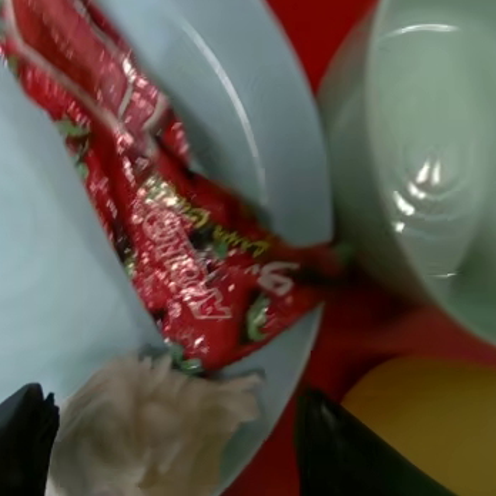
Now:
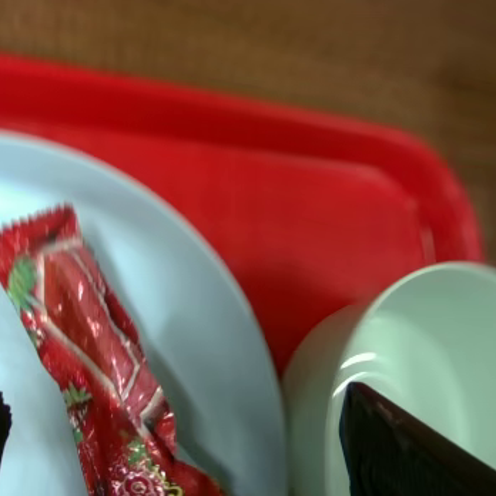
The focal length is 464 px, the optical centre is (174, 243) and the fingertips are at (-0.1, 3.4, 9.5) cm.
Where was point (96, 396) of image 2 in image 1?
[96, 131]
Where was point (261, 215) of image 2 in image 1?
out of view
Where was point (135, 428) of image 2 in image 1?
[144, 152]
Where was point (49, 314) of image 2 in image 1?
[24, 40]
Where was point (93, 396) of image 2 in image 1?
[93, 131]
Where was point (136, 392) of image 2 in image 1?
[135, 102]
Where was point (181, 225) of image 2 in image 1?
out of view
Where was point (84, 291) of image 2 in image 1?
[58, 4]
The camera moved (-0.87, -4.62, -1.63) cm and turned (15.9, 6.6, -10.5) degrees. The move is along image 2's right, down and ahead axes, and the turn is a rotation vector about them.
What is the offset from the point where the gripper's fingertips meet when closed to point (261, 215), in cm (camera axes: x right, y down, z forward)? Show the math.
Same point in image 1: out of view, so can't triangulate
Depth by eye ≈ 18.5 cm
Right of the camera = (x - centre x) × depth / focal length = (261 - 174) × 18.5 / 464 = 3.5 cm
Down from the camera = (y - centre y) × depth / focal length = (215 - 243) × 18.5 / 464 = -1.1 cm
Offset = (right, down, depth) - fingertips = (3.5, -1.1, 18.5) - (-0.1, 3.4, 9.5) = (3.6, -4.5, 9.0) cm
Would the fingertips close on that exact spot? no
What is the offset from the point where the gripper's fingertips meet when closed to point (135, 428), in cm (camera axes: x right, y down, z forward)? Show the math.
Same point in image 1: (144, 152)
Lens distortion: small
With the camera's turn undone = (144, 152) rotated by (-15.9, -6.6, 10.5) degrees = (96, 272)
Parallax in y = 272 - 428 = -156 px
Pixels from centre = 272 - 243 = 29 px
Depth = (focal length × move down - pixels from centre × move ahead) / parallax = (464 × (-4.62) - 29 × (-1.63)) / (-156) = (-2143.68 - (-47.27)) / (-156) = -2096.41 / (-156) = 13.4 cm
Right of the camera = (x - centre x) × depth / focal length = (135 - 174) × 13.4 / 464 = -1.1 cm
Down from the camera = (y - centre y) × depth / focal length = (428 - 243) × 13.4 / 464 = 5.3 cm
Offset = (right, down, depth) - fingertips = (-1.1, 5.3, 13.4) - (-0.1, 3.4, 9.5) = (-1.0, 1.9, 3.9) cm
Would the fingertips close on that exact spot? no
